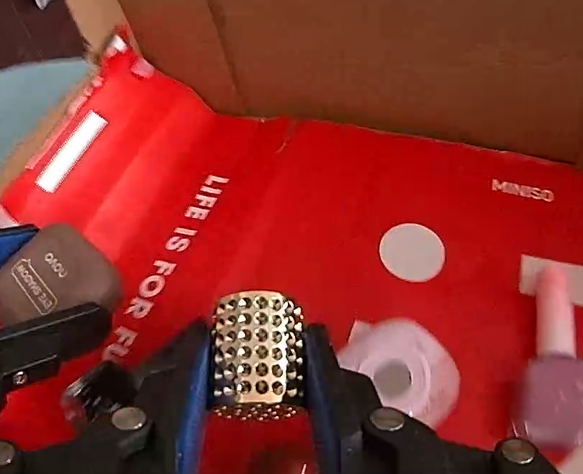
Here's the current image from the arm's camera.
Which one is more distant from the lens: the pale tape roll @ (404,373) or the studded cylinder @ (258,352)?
pale tape roll
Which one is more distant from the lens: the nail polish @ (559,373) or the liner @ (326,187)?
liner
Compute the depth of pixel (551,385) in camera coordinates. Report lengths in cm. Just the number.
13.7
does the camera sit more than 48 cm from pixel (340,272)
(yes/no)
no
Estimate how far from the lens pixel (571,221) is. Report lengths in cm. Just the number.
19.5
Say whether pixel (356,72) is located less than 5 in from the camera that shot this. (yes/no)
no
